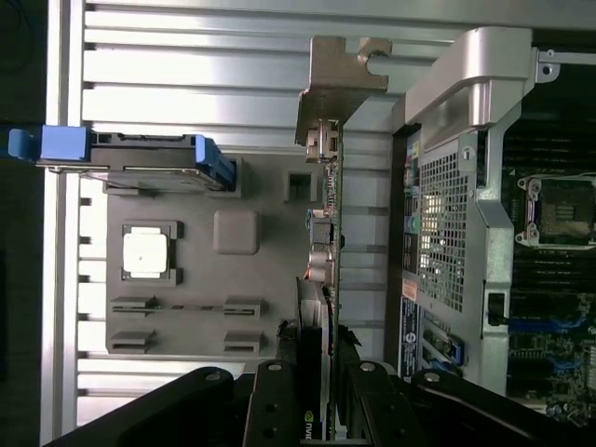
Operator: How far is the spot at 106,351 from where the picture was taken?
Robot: 38.0 cm.
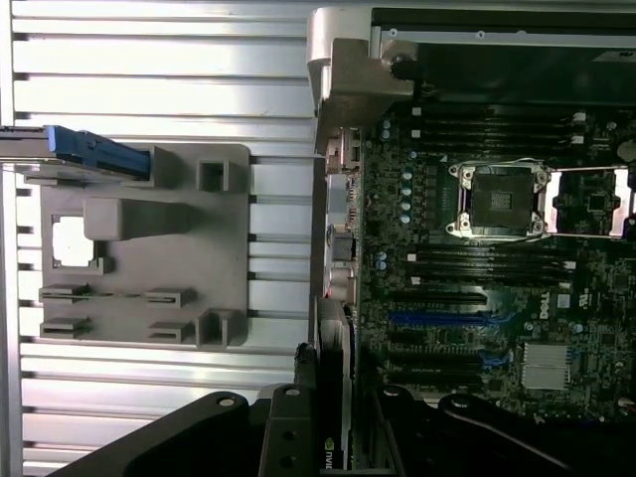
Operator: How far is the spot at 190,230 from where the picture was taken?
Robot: 40.3 cm.
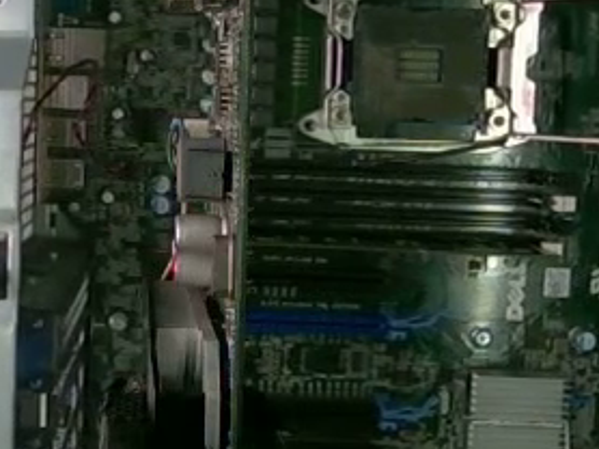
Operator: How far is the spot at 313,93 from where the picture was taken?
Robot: 38.2 cm.
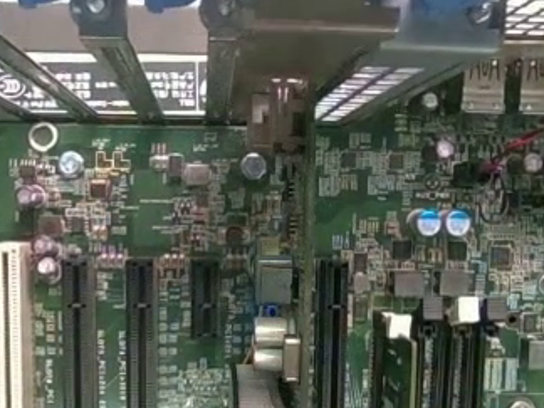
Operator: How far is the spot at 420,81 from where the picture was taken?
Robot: 13.8 cm.
